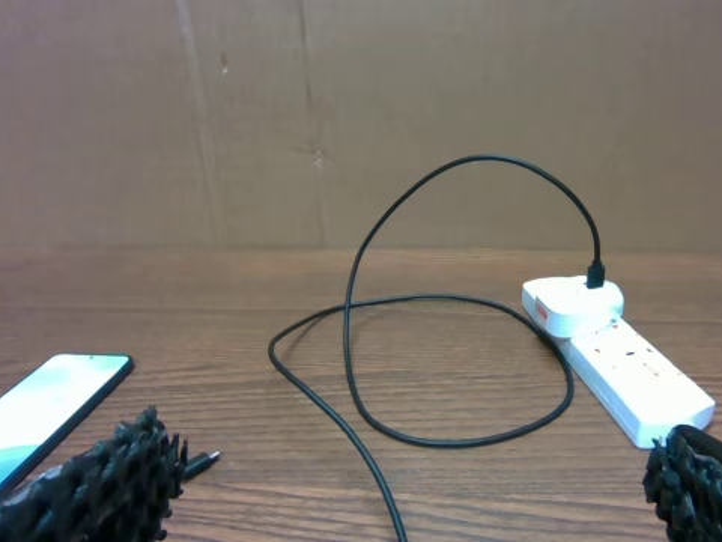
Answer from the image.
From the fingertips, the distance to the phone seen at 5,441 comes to 38.4cm.
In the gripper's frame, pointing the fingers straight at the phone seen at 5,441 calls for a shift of 29.1cm to the left and 17.5cm down.
